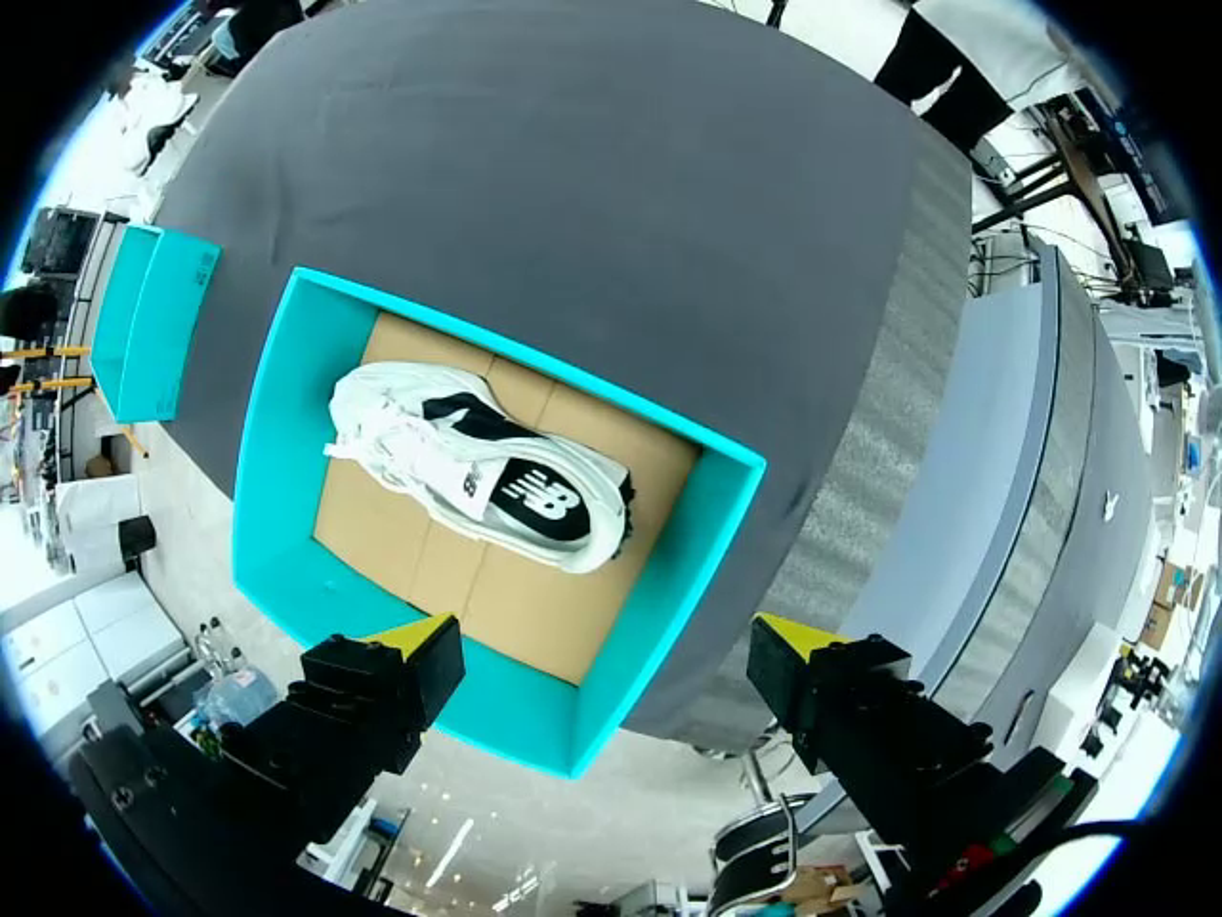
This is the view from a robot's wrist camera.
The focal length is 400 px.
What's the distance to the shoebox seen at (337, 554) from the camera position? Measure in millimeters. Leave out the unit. 383
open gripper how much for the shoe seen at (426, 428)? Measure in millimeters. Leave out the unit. 92
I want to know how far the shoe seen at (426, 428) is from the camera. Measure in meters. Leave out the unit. 0.267
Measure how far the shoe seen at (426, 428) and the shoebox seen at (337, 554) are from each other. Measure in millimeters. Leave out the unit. 252
